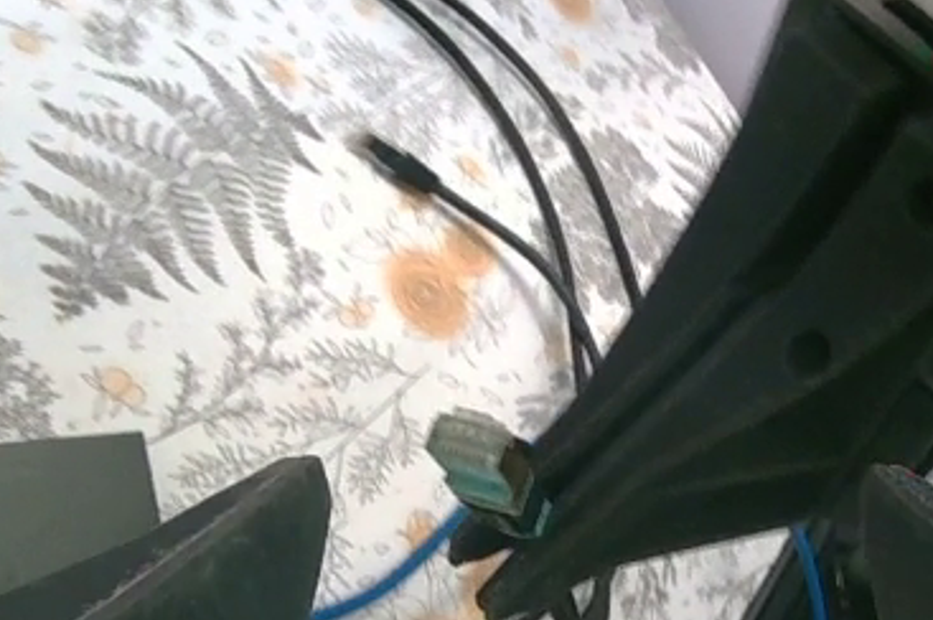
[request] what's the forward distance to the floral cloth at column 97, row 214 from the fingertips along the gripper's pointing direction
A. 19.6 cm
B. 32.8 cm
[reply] A.
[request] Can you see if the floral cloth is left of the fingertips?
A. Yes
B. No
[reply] A.
